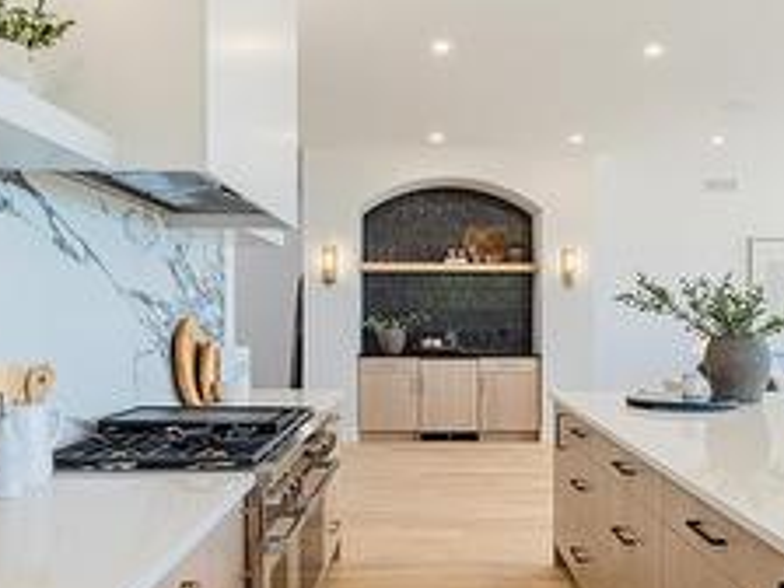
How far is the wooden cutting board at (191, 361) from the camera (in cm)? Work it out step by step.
Edges: (190, 316), (189, 407)
Real size ≈ 32.8 cm
Size in the image = sqrt((190 - 189)^2 + (407 - 316)^2) = 91 px
Focal length ≈ 900 px
Depth = focal length * real size / size in the image = 900 * 32.8 / 91 = 324.4 cm
